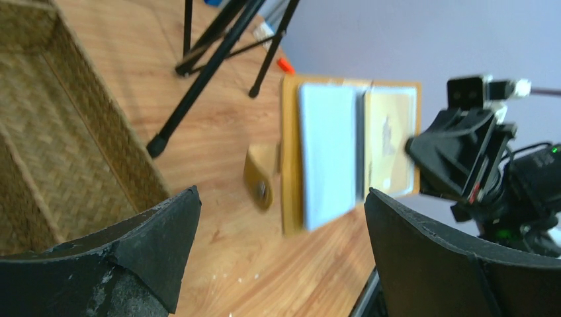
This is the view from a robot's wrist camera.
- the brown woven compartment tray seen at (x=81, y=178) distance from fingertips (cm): 21.5
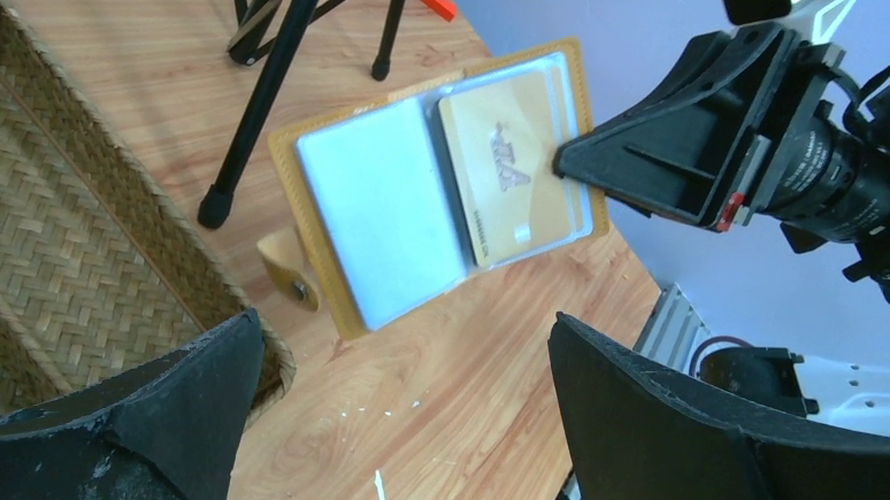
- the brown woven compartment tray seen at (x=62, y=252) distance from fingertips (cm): 22.2
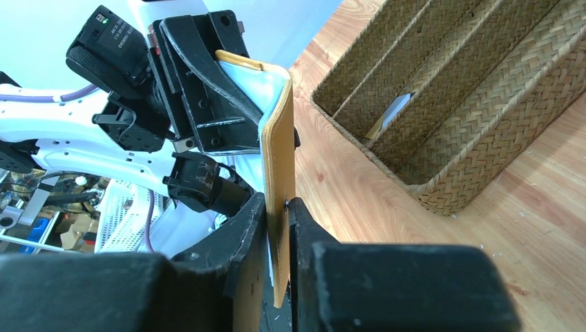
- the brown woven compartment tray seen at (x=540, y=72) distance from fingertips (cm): 21.9
